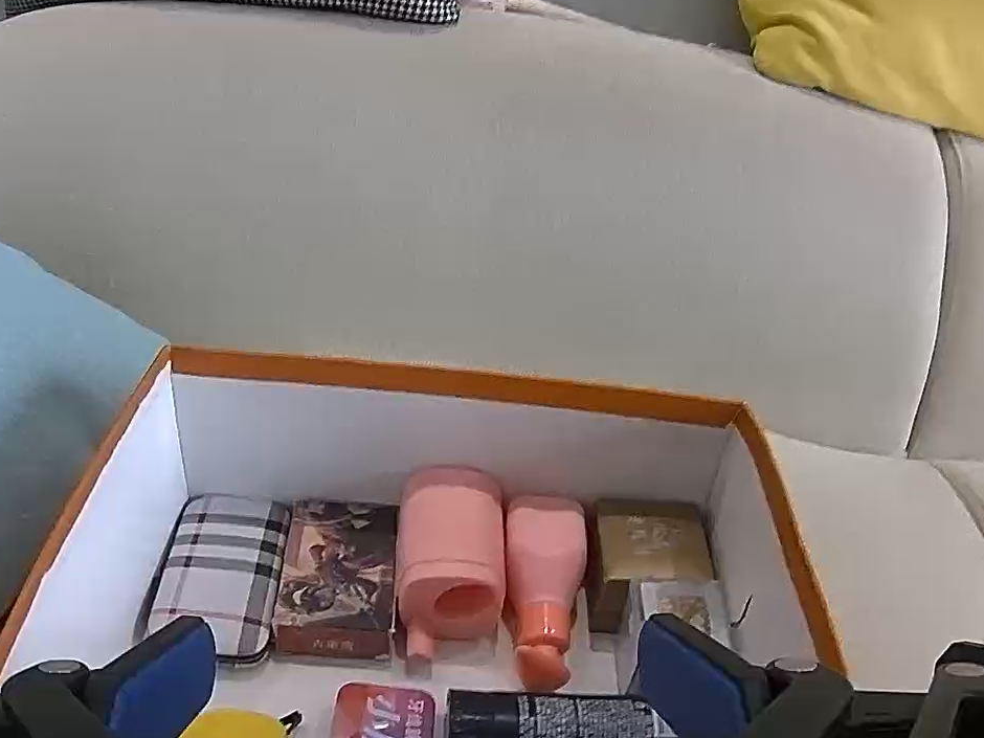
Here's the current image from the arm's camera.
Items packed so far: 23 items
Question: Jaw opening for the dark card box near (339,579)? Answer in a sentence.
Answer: The true width of the dark card box near (339,579) is 5.5 cm.

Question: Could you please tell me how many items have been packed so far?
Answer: So far, 23 items have been packed.

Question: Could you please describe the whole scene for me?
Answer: An open box with a coloured rim sits in front of a pale sofa, holding a neat assortment of small items such as bottles, small boxes and a plaid case. Cushions can be seen around the sofa, and the gripper's jaws reach in at the bottom of the view.

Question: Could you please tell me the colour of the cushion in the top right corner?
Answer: The cushion in the top right corner is yellow.

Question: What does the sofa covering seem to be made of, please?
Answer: Woven fabric

